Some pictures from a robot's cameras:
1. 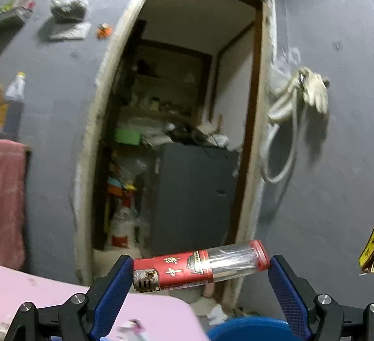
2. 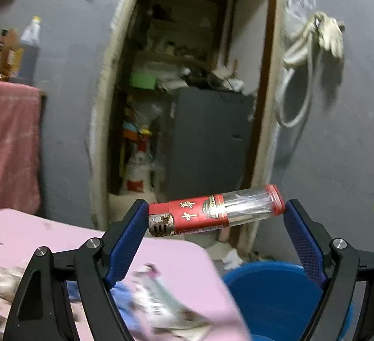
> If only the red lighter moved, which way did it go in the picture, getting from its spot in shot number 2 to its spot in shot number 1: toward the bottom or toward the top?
toward the bottom
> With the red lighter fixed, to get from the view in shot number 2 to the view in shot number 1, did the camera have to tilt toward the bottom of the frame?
no
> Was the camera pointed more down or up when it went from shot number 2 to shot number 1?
up
